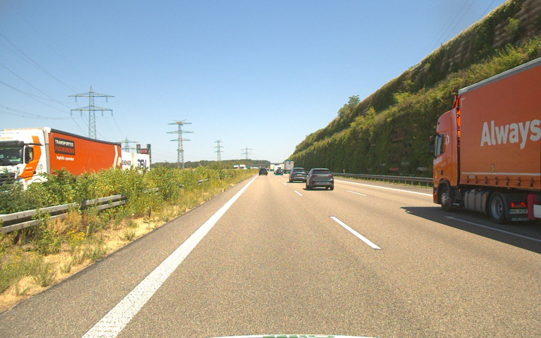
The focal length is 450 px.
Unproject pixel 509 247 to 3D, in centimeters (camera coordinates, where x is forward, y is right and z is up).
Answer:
(884, 456, -151)

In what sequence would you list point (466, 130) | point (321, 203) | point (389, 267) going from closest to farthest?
1. point (389, 267)
2. point (466, 130)
3. point (321, 203)

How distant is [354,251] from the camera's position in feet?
28.0

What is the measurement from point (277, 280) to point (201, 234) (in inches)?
189

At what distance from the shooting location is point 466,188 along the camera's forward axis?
15057 mm

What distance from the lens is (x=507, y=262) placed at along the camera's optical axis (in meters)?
7.47

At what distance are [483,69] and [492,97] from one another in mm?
26430

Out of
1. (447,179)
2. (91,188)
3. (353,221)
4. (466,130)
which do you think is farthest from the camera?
(447,179)

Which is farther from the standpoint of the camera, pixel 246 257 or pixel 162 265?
pixel 246 257

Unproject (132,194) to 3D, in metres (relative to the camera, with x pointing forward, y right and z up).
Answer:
(13.59, -4.27, -0.80)

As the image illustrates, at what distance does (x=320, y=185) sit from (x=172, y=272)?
83.1 feet

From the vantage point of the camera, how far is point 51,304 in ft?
16.6

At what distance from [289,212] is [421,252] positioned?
8.04 m

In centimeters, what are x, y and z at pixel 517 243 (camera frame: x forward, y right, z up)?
(932, 497, -151)

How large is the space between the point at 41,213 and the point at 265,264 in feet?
13.2

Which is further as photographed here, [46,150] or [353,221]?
[46,150]

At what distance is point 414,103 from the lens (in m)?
52.7

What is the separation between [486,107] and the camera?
13.5 meters

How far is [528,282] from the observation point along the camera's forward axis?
609cm

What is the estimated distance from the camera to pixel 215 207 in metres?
17.8

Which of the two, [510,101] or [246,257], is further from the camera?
[510,101]

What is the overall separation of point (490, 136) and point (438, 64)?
52469mm

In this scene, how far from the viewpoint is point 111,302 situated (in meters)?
5.18
